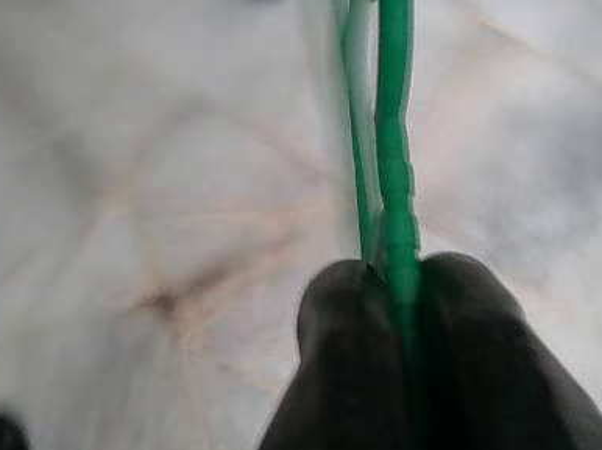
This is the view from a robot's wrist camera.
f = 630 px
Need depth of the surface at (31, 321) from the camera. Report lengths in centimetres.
67.2 cm.
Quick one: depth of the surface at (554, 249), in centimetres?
66.3 cm.
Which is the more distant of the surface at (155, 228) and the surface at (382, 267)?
The surface at (155, 228).
